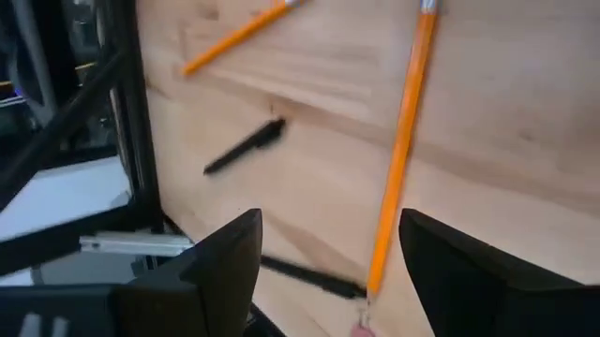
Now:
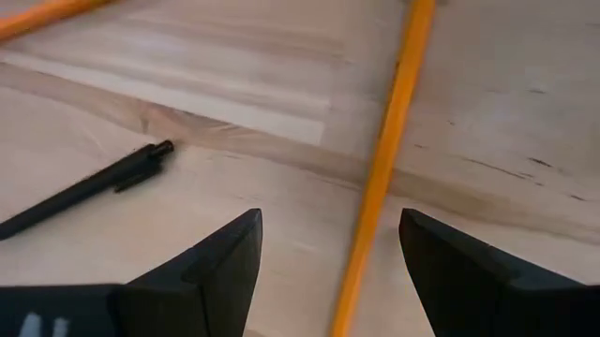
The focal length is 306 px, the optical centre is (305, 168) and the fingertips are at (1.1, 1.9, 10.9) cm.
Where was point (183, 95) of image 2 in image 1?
[291, 89]
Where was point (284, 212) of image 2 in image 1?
[347, 166]
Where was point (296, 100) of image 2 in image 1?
[353, 90]
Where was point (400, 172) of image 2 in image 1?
[416, 141]
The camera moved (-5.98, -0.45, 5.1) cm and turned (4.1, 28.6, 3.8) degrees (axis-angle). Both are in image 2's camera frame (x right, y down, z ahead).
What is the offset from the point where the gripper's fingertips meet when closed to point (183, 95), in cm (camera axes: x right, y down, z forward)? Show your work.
Same point in image 1: (291, 89)
Lens distortion: small
Without the rotation = (291, 89) rotated by (-4.1, -28.6, -3.8) degrees = (116, 108)
Shift in x = 116 - 183 = -67 px
Pixels from centre = 116 - 305 = -189 px
Depth = (focal length * move right - pixels from centre * move ahead) / shift = (306 * (-5.98) - (-189) * 5.1) / (-67) = (-1829.88 - (-963.9)) / (-67) = -865.98 / (-67) = 12.9 cm
Right of the camera = (x - centre x) * depth / focal length = (183 - 305) * 12.9 / 306 = -5.1 cm
Down from the camera = (y - centre y) * depth / focal length = (95 - 168) * 12.9 / 306 = -3.1 cm
Offset = (right, down, depth) - fingertips = (-5.1, -3.1, 12.9) - (1.1, 1.9, 10.9) = (-6.2, -5.0, 2.0) cm
Between the fingers? no
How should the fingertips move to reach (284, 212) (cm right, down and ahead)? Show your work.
Same point in image 1: (347, 166)
Lens distortion: small
Without the rotation = (347, 166) rotated by (-4.1, -28.6, -3.8) degrees = (189, 191)
Shift in x = 189 - 284 = -95 px
Pixels from centre = 189 - 305 = -116 px
Depth = (focal length * move right - pixels from centre * move ahead) / shift = (306 * (-5.98) - (-116) * 5.1) / (-95) = (-1829.88 - (-591.6)) / (-95) = -1238.28 / (-95) = 13.0 cm
Right of the camera = (x - centre x) * depth / focal length = (284 - 305) * 13.0 / 306 = -0.9 cm
Down from the camera = (y - centre y) * depth / focal length = (212 - 168) * 13.0 / 306 = 1.9 cm
Offset = (right, down, depth) - fingertips = (-0.9, 1.9, 13.0) - (1.1, 1.9, 10.9) = (-2.0, 0.0, 2.1) cm
Between the fingers? no
